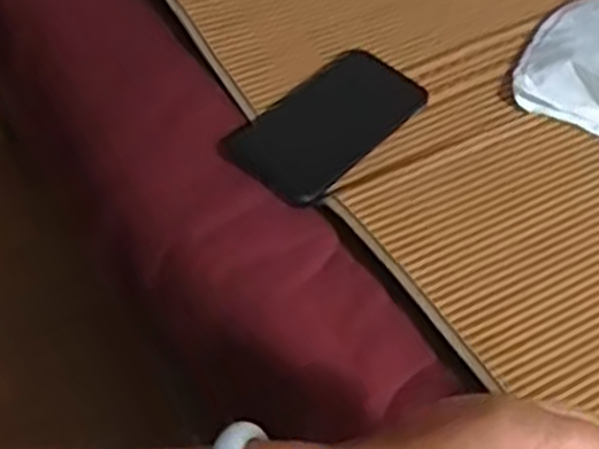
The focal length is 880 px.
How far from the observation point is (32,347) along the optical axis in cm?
113.3

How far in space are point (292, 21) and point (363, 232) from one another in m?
0.231

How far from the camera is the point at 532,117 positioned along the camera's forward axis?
2.332ft

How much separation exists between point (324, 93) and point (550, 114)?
18.6cm

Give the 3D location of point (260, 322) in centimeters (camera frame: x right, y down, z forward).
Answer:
(-2.7, 6.7, 60.1)

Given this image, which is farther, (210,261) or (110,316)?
(110,316)

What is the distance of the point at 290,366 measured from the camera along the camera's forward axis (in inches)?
23.40

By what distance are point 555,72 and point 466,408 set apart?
419mm

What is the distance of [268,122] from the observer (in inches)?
26.75

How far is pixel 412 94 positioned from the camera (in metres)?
0.710

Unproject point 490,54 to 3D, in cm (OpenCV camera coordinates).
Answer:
(16.6, -14.8, 75.6)

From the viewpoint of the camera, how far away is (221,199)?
2.117 feet

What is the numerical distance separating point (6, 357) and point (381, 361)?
0.700 meters

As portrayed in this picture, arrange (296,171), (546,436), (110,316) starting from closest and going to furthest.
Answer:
(546,436) → (296,171) → (110,316)

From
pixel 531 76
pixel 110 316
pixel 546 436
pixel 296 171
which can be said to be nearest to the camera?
pixel 546 436

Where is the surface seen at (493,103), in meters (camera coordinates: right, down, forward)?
(0.160, -0.100, 0.720)

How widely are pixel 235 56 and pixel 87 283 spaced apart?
1.624 ft

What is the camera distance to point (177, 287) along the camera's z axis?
631 millimetres

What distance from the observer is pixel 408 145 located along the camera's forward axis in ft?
2.241

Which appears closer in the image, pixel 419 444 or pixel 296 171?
pixel 419 444

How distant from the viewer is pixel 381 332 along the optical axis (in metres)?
0.586

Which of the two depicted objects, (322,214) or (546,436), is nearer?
(546,436)

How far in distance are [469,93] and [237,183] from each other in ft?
0.709
